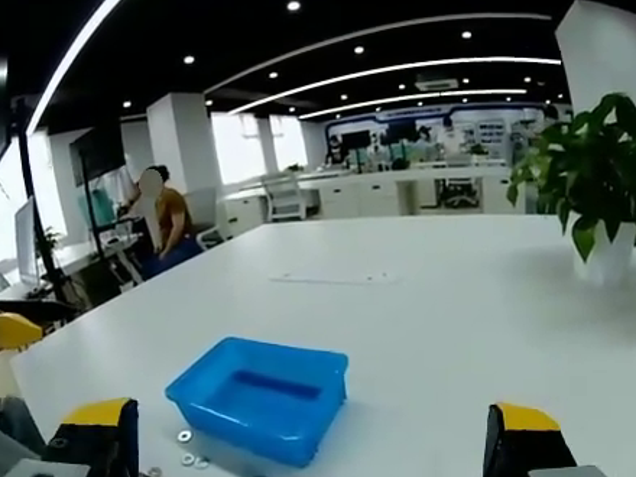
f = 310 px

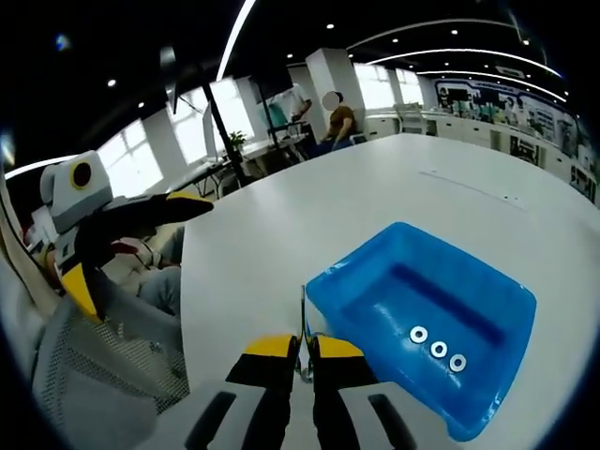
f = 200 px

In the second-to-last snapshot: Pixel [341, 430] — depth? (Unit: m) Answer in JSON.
{"value_m": 0.25}
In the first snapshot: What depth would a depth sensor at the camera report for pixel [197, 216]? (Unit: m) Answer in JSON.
{"value_m": 2.33}
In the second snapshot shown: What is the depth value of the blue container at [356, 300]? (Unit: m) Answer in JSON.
{"value_m": 0.18}
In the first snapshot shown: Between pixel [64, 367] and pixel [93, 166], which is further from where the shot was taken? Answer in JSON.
{"value": "pixel [93, 166]"}
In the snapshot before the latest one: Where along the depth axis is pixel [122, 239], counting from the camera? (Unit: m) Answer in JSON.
{"value_m": 1.94}
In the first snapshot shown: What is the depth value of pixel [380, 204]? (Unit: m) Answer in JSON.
{"value_m": 2.61}
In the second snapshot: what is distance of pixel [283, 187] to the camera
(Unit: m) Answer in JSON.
{"value_m": 0.53}
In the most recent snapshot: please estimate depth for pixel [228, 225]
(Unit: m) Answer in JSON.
{"value_m": 0.42}
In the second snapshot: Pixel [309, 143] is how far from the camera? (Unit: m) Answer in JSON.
{"value_m": 2.20}
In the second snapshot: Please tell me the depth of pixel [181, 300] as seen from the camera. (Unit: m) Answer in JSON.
{"value_m": 0.25}
